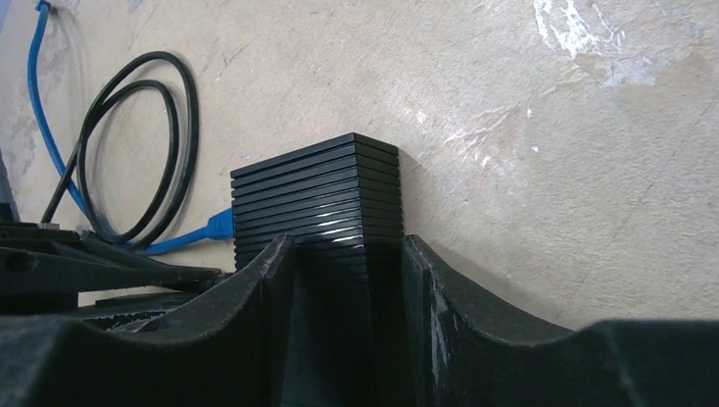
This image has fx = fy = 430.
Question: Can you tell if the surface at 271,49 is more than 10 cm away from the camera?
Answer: Yep

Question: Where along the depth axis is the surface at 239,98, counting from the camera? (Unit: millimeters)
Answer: I'd say 223 mm.

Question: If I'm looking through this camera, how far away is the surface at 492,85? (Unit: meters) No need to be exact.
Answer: 0.14 m, roughly.

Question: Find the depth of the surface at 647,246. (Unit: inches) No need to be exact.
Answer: About 4 in.

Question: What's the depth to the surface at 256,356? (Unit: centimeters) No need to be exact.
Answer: 8 cm from the camera.

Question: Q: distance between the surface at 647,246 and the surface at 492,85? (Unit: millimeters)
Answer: Looks like 68 mm.

